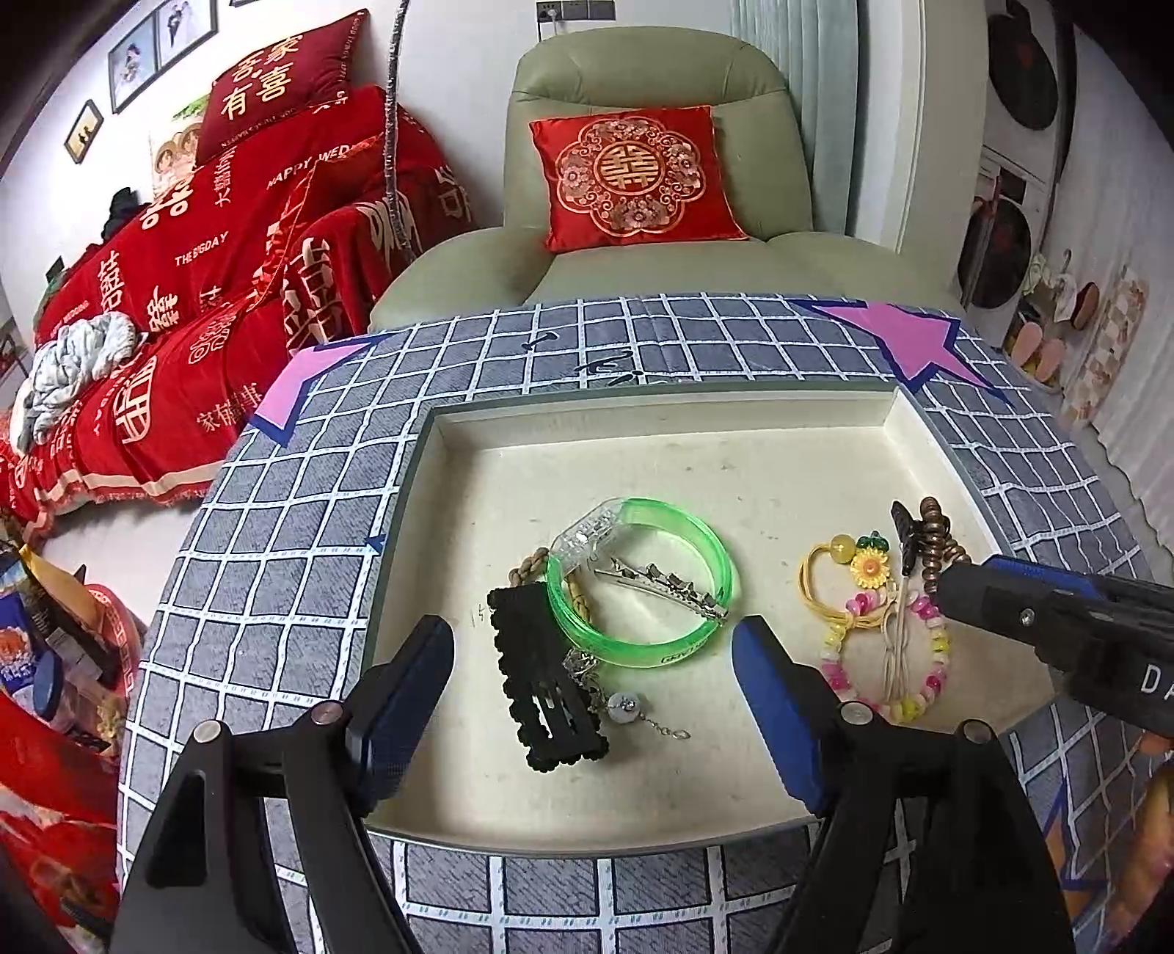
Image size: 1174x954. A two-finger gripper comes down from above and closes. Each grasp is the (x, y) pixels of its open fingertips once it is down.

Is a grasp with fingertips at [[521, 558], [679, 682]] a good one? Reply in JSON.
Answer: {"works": true}

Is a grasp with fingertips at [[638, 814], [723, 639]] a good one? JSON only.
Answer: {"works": false, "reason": "finger_hits_object"}

